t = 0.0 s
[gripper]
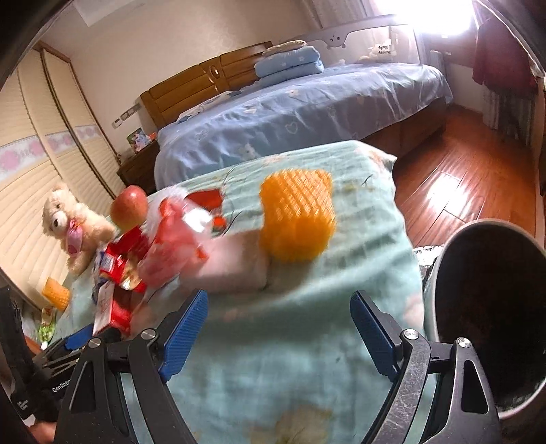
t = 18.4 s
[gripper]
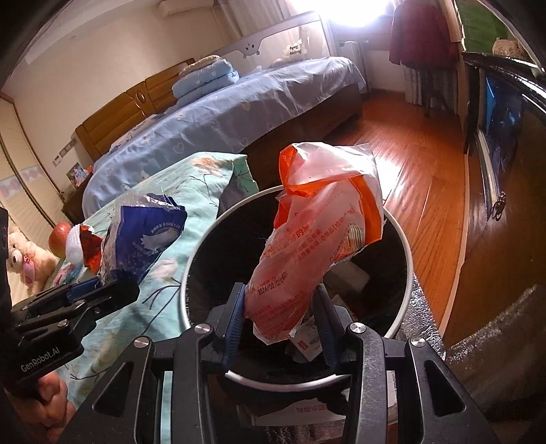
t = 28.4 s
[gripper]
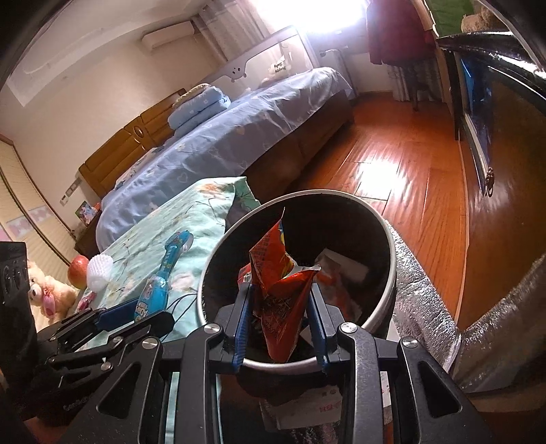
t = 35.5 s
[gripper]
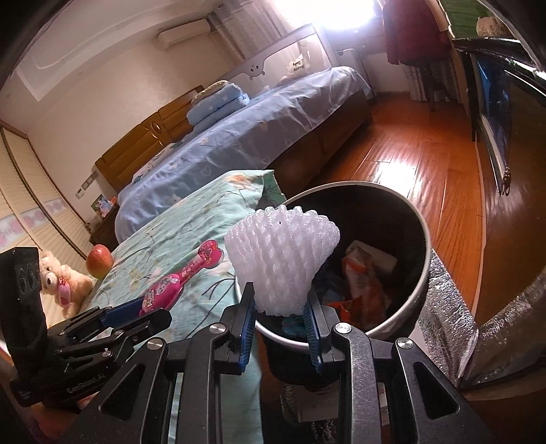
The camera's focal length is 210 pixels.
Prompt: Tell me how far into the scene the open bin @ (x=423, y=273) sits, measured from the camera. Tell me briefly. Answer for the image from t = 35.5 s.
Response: About 13.0 cm from the camera.

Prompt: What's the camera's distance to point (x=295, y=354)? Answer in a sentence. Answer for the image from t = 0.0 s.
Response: It's 12.5 cm away.

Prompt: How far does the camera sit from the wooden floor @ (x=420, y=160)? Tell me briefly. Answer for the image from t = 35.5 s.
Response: Depth: 88.1 cm.

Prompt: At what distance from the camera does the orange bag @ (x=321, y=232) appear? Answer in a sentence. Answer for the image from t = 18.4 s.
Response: The camera is 8.1 cm from the orange bag @ (x=321, y=232).

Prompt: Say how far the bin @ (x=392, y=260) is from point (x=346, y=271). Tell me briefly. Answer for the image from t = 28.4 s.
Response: Roughly 13.2 cm.

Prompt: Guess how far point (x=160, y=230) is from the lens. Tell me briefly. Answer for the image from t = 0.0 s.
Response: Depth: 14.8 cm.

